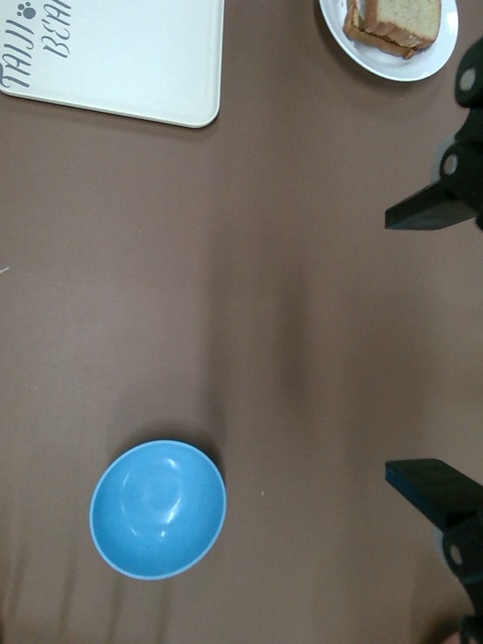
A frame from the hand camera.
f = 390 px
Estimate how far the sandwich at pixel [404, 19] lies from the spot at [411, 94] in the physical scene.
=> 9.3 cm
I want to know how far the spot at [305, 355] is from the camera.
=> 49.4 cm
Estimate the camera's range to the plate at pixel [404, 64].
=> 55.4 cm
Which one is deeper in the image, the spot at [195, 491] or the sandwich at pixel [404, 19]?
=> the sandwich at pixel [404, 19]
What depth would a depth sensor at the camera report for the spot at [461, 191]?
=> 10.0 cm
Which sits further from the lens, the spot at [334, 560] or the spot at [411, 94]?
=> the spot at [411, 94]
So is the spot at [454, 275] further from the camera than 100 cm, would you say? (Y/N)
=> N
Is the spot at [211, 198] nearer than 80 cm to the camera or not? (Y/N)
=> Y
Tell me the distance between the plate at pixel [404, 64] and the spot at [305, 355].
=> 44.2 cm
